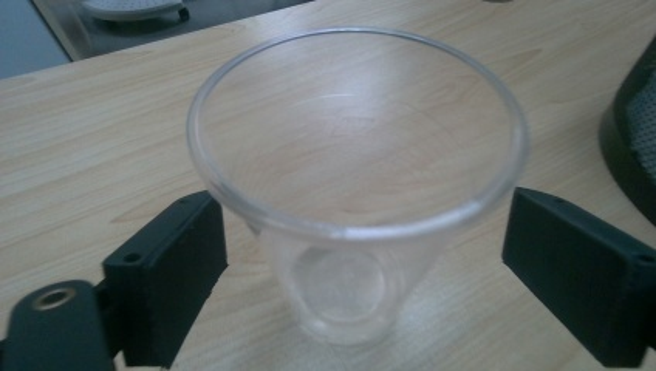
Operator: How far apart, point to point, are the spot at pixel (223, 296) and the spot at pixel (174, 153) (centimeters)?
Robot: ~9.9 cm
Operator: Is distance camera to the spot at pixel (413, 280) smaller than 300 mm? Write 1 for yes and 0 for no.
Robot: 1
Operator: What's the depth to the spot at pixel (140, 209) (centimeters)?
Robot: ~17.4 cm
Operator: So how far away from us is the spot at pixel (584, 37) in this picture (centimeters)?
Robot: ~29.0 cm
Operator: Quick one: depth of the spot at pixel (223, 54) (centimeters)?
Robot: ~27.5 cm
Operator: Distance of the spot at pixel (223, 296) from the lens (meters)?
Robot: ~0.145 m
